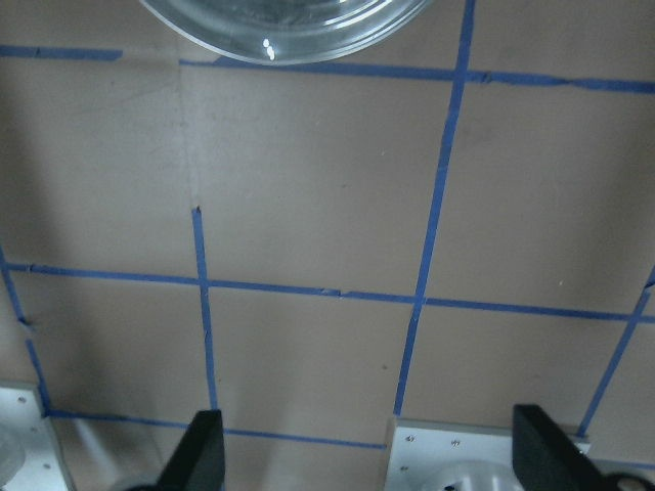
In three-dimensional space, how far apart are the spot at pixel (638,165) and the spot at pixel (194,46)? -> about 16.5 inches
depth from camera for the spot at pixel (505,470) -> about 24.8 inches
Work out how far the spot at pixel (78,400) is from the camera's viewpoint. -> about 25.9 inches
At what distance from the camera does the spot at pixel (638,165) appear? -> about 17.3 inches
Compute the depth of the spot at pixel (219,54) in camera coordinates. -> about 16.6 inches
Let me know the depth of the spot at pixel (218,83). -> about 17.1 inches
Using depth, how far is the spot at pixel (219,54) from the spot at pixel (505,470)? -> about 24.0 inches
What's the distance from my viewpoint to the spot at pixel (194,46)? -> about 16.6 inches
